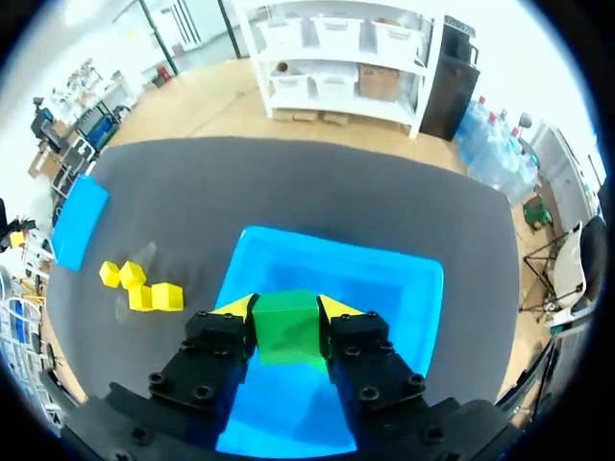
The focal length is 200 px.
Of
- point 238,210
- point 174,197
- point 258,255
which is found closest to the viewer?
point 258,255

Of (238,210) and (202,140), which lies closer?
(238,210)

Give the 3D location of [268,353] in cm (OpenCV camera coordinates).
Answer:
(-1.5, 7.1, 9.4)

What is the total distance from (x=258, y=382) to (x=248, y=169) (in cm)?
28.0

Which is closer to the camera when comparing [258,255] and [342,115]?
[258,255]

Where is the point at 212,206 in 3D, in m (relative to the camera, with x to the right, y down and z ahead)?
(-0.117, -0.025, 0.271)

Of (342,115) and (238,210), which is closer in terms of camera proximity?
(238,210)

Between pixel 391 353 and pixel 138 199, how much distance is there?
17.38 inches

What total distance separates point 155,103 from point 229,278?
11.756 ft

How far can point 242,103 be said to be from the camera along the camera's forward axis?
1.607 metres

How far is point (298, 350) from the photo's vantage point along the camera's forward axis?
9.5 centimetres

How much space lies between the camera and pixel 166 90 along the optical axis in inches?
92.38

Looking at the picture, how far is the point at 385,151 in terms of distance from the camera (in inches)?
45.30

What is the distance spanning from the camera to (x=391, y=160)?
261 mm

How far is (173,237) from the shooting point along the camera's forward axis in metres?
0.261

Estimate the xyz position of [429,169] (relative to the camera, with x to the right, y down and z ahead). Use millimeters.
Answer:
(198, -82, 247)

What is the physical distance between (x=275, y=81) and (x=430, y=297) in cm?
145.2

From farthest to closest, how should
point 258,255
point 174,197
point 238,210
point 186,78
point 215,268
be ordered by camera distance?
1. point 186,78
2. point 174,197
3. point 238,210
4. point 215,268
5. point 258,255

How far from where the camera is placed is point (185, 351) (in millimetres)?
64

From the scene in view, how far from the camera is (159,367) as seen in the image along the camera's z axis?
7.08 inches

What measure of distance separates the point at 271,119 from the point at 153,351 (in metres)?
1.588

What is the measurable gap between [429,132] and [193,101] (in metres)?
2.414

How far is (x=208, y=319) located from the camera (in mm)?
84
